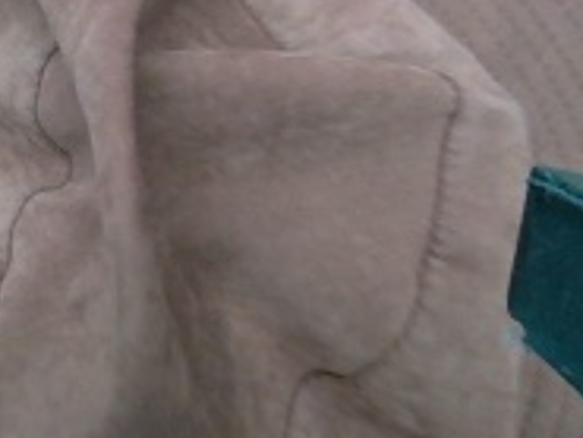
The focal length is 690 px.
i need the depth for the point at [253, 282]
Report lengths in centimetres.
15.1 cm
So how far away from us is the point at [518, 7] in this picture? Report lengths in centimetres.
24.4 cm
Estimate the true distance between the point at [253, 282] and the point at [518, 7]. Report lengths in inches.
5.9 in
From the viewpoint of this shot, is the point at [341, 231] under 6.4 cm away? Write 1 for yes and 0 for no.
0
